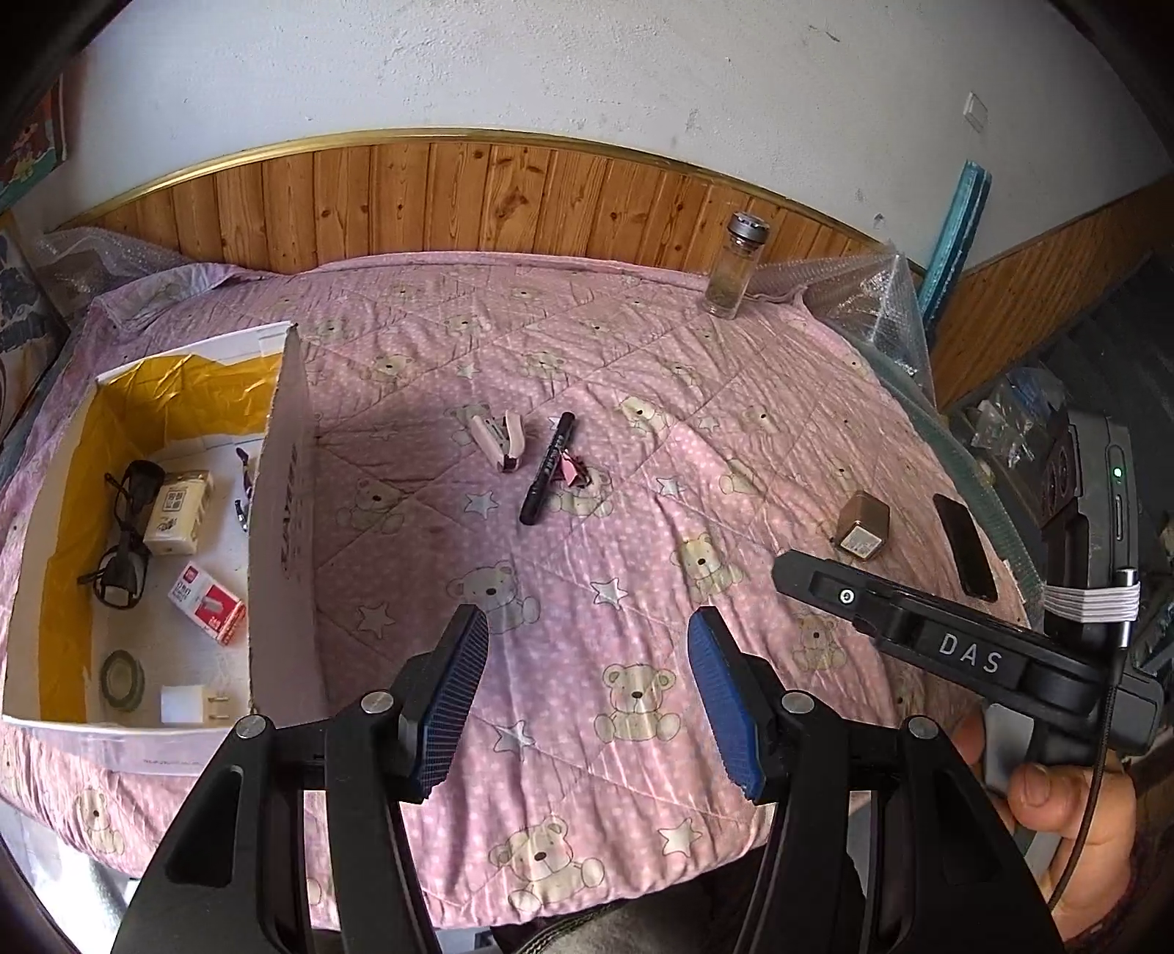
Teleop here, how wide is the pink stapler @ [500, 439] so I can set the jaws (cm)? 4.2 centimeters.
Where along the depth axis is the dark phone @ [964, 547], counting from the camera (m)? 0.462 meters.
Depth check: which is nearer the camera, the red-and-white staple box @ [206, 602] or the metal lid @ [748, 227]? The red-and-white staple box.
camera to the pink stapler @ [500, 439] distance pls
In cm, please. 39.3 centimeters.
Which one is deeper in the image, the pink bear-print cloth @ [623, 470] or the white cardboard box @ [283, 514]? The pink bear-print cloth.
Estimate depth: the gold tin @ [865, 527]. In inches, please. 15.2 inches.
